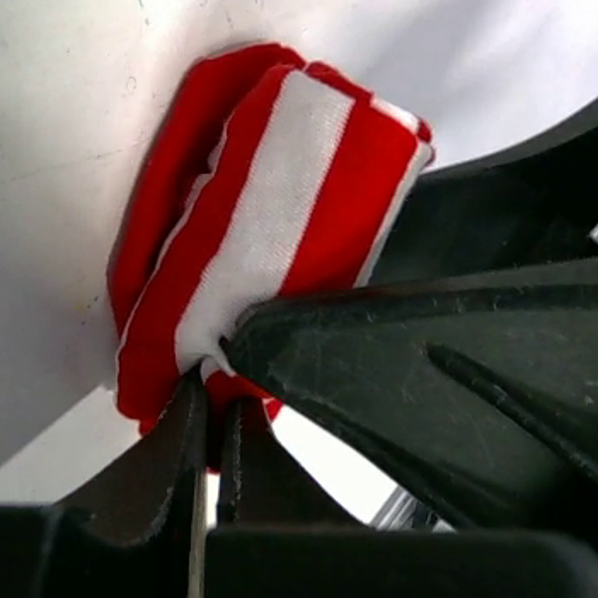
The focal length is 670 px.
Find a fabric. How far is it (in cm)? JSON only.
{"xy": [278, 174], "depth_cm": 12.8}
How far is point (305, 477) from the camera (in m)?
0.090
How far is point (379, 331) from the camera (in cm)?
11.4
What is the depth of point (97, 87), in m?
0.121
